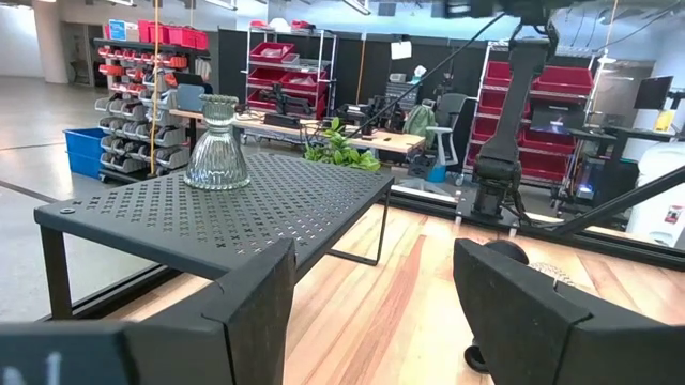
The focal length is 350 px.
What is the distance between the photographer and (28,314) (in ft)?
4.855

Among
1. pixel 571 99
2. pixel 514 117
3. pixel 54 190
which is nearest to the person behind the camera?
pixel 514 117

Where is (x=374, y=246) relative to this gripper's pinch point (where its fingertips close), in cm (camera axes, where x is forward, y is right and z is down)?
(46.8, 3.8, 6.6)

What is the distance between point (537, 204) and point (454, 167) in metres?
0.975

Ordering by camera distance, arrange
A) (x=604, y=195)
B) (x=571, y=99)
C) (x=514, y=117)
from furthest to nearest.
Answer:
(x=571, y=99), (x=604, y=195), (x=514, y=117)

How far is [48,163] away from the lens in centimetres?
342.1

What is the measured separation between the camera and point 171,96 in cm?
258.4

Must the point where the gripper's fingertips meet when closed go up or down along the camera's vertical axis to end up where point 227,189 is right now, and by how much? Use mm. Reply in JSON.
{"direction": "up", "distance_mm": 25}

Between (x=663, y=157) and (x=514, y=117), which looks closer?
(x=514, y=117)

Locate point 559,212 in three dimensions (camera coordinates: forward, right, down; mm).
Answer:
(3563, 2219, 175)

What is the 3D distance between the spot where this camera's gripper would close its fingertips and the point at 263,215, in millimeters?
211

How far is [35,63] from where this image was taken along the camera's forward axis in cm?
522.0

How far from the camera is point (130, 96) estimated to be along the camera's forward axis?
2876 mm

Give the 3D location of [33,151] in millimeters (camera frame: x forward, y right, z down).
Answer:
(3684, -3350, -474)

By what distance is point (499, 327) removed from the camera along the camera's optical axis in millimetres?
81

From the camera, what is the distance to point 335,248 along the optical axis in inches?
22.02

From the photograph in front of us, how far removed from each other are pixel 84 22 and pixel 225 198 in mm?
6716

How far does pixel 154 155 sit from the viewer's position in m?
2.683

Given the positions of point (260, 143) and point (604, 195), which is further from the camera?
point (260, 143)

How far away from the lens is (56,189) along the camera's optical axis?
283.6cm

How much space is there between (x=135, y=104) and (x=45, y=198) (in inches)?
39.35

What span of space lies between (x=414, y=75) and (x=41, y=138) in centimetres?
461.3

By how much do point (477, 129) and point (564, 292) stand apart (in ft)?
14.991

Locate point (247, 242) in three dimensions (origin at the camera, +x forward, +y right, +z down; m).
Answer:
(0.255, -0.072, 0.034)

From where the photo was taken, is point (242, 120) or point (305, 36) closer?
point (242, 120)

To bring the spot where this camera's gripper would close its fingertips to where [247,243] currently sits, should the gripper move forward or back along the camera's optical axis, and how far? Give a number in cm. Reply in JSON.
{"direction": "forward", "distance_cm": 14.3}

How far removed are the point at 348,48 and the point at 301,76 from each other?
77.2 centimetres
